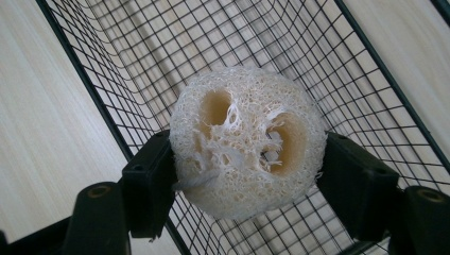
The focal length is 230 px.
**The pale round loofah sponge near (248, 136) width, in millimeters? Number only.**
54

